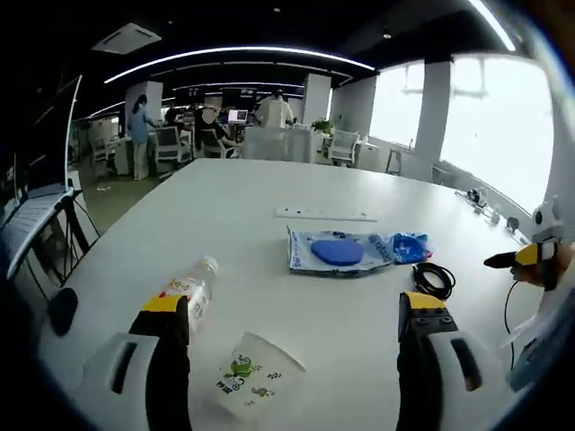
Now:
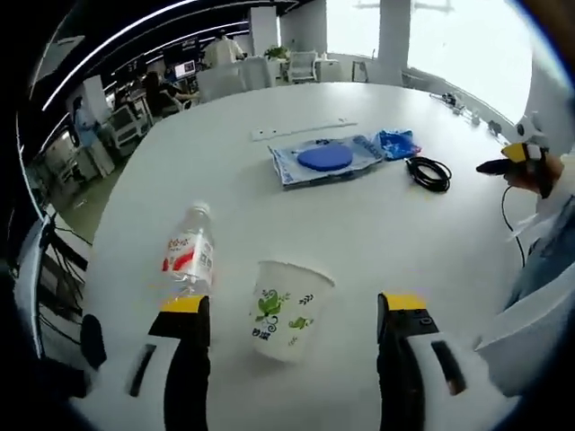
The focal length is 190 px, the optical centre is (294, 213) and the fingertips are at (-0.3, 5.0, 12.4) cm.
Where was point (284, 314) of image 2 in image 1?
[251, 380]
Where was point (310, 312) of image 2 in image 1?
[274, 386]
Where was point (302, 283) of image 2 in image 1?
[275, 362]
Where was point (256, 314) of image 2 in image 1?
[226, 371]
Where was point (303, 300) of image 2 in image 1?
[271, 375]
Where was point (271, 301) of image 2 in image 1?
[244, 366]
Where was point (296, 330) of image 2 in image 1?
[256, 396]
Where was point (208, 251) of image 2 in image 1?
[203, 303]
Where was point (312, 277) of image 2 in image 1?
[286, 360]
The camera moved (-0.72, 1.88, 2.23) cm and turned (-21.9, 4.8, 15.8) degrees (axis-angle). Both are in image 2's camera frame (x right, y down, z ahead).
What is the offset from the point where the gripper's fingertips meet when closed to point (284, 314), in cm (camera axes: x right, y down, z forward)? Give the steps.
In image 1: (251, 380)
Lens distortion: too large to triangulate
Estimated depth ≈ 13.4 cm
Right of the camera ≈ -0.7 cm
Down from the camera ≈ 7.9 cm
Offset = (right, down, depth) - fingertips = (-0.7, 7.9, 13.4) - (-0.3, 5.0, 12.4) = (-0.4, 2.9, 1.0) cm
Between the fingers? no
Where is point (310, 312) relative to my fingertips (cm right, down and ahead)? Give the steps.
In image 1: (274, 386)
Lens distortion: too large to triangulate
Estimated depth ≈ 13.9 cm
Right of the camera ≈ 1.3 cm
Down from the camera ≈ 8.0 cm
Offset = (right, down, depth) - fingertips = (1.3, 8.0, 13.9) - (-0.3, 5.0, 12.4) = (1.6, 3.0, 1.5) cm
Between the fingers? no
